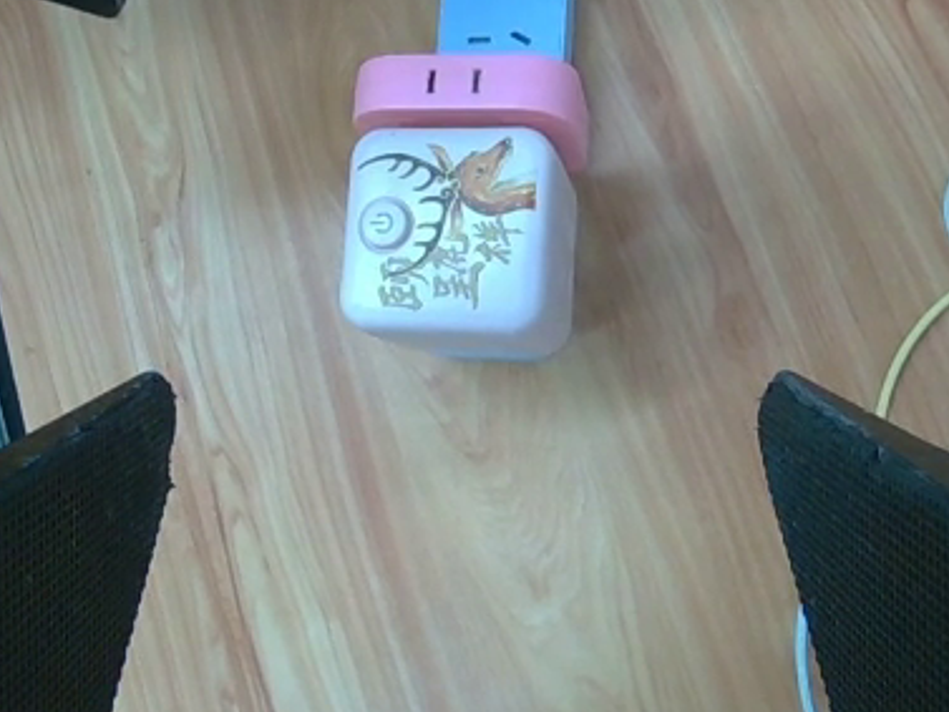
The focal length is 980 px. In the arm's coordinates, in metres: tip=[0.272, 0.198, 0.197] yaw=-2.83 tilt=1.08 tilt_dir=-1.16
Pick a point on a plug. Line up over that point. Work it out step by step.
Plug: pixel (454, 245)
Spot straight below the gripper: (576, 447)
Error right in the picture ≈ -0.023 m
Error up in the picture ≈ 0.049 m
Picture right, in the arm's axes = (cos(yaw), sin(yaw)) = (cos(-2.83), sin(-2.83)) = (-0.952, -0.307)
Picture up, in the arm's axes = (-sin(yaw), cos(yaw)) = (0.307, -0.952)
Move = error right × picture right + error up × picture up = -0.023 × (-0.952, -0.307) + 0.049 × (0.307, -0.952) = (0.037, -0.040) m
New position = tip + move = (0.272, 0.198) + (0.037, -0.040) = (0.309, 0.158) m
Distance to move = √(0.037² + (-0.040)²) = 0.054 m
Already lined up (within 0.02 m)? 0.054 ≥ 0.02, so no
